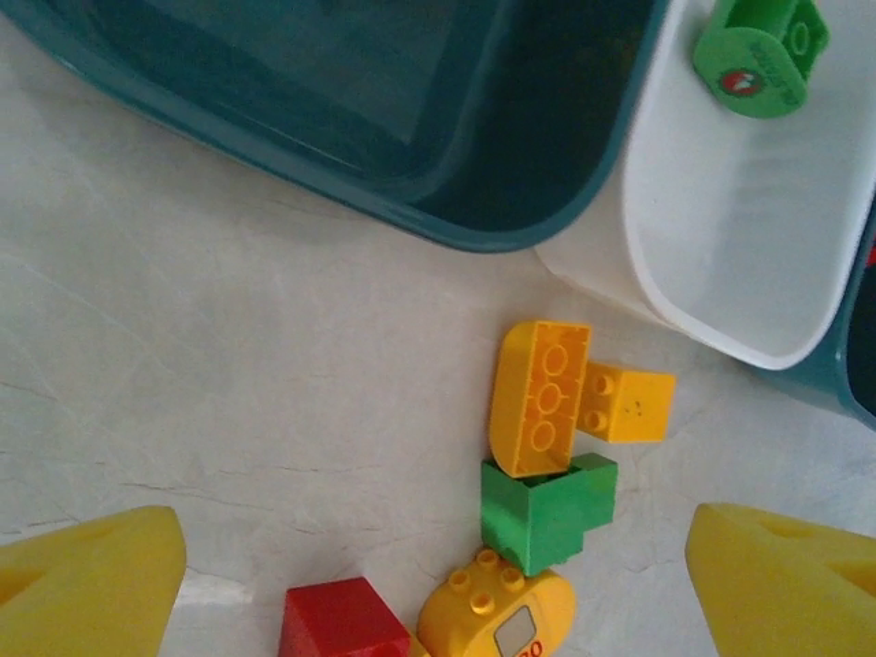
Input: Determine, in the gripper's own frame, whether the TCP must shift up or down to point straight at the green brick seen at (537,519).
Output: down
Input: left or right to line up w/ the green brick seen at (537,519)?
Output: right
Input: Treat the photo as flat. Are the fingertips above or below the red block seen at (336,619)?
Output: above
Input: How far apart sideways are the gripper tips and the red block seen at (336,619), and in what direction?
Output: left by 3.3 cm
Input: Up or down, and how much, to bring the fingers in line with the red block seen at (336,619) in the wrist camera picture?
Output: down by 9.6 cm
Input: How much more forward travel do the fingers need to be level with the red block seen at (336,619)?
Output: 5.3 cm
